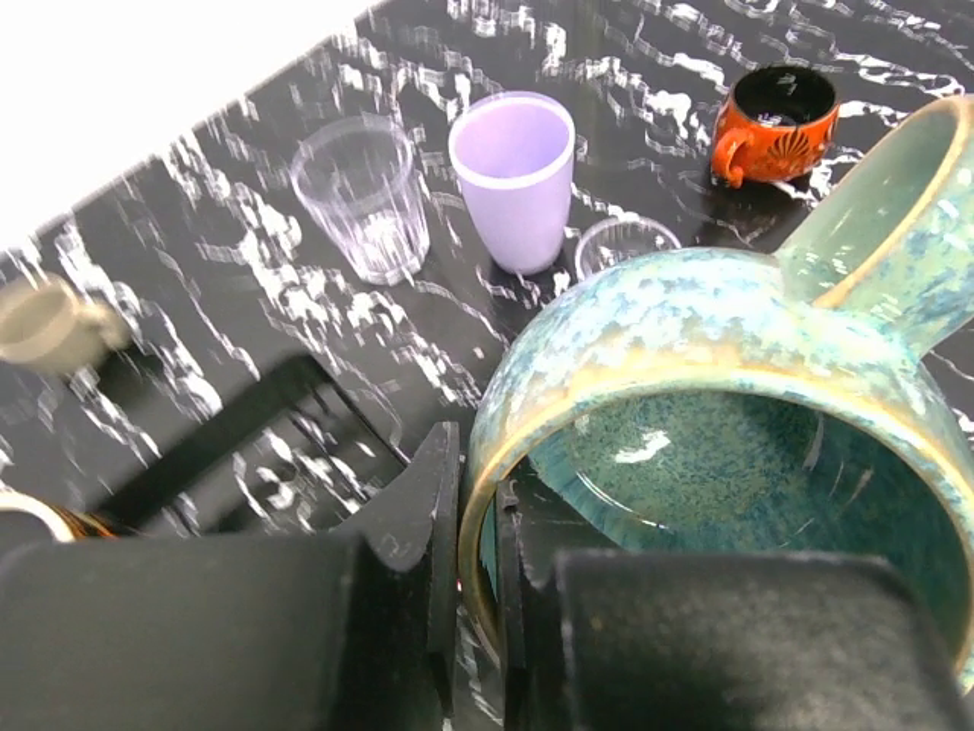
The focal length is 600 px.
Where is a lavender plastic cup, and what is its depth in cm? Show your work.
Location: (512, 143)
Edges: (512, 93), (512, 271)
Size in the image = 271 − 93 = 178 px
Physical size ≈ 12.0 cm
Depth = focal length × physical size / size in the image = 600 × 12.0 / 178 = 40.4 cm
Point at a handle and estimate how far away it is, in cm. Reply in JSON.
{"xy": [735, 137], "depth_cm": 40.7}
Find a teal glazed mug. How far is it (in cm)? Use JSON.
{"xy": [813, 437], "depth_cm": 14.4}
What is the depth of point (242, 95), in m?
0.606
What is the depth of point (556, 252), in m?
0.436
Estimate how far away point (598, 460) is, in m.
0.161
